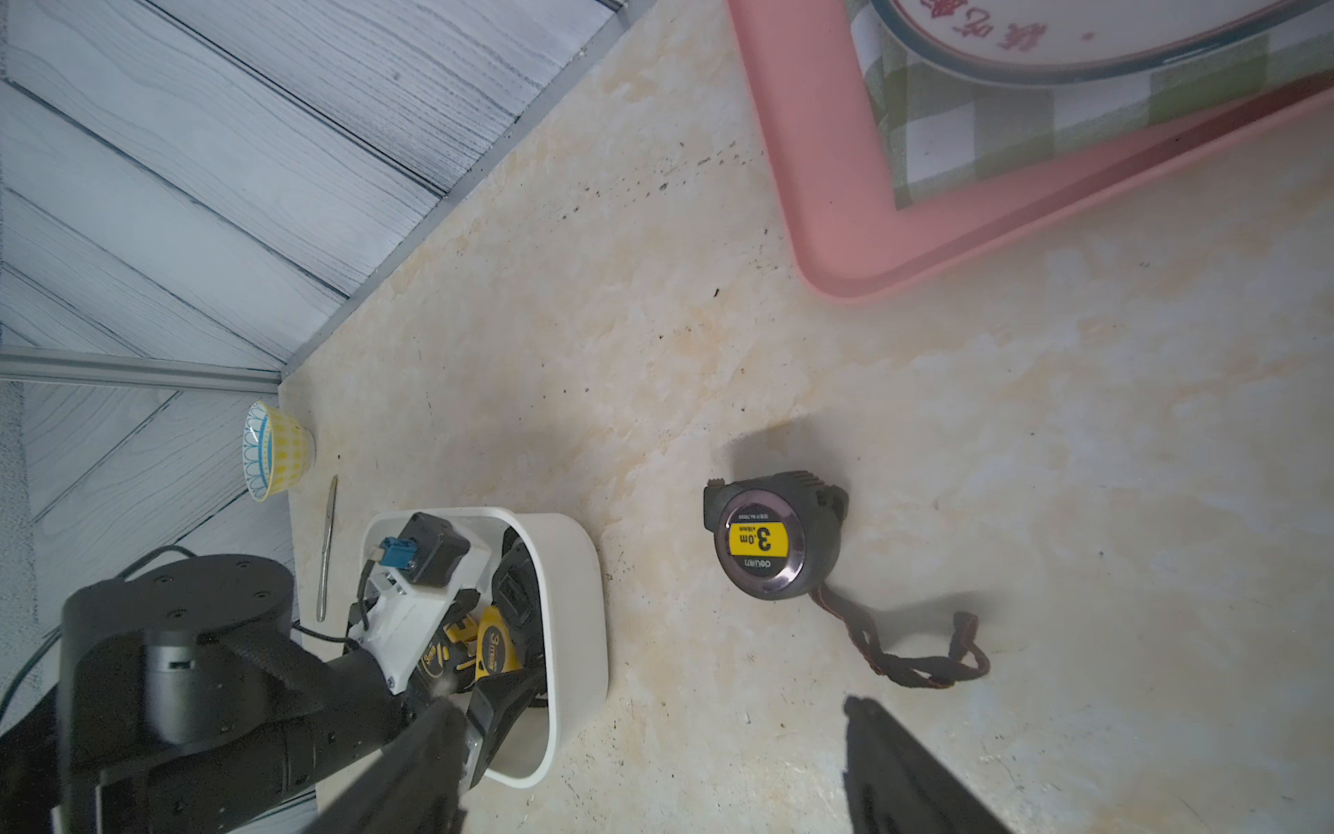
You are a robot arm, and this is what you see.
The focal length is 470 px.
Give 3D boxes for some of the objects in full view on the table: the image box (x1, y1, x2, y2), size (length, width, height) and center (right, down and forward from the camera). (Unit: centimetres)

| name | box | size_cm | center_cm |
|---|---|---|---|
| black tape measure | [703, 471, 848, 600] | [6.8, 5.4, 3.9] | [5.9, 5.5, 24.1] |

